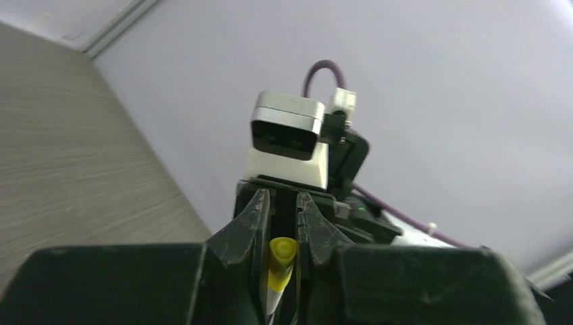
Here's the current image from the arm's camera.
**Depth to point <106, 115>, please.
[a] 585mm
[b] 208mm
[c] 349mm**
[a]

**How far are point <268, 49> and point <175, 205> from each other?
[a] 270mm
[b] 409mm**
[b]

**I'm trying to tell which is farther from the camera, point <76, 116> or point <268, 49>.
[a] point <268, 49>
[b] point <76, 116>**
[a]

**distance camera point <236, 26>
[a] 690mm
[b] 377mm**
[a]

